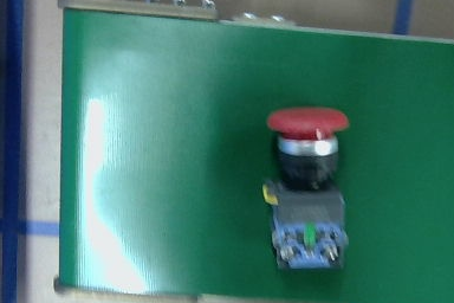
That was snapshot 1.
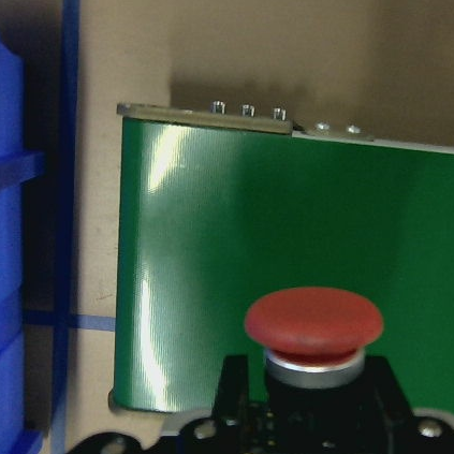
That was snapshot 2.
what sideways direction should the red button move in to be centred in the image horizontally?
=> Left
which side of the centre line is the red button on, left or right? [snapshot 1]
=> Right
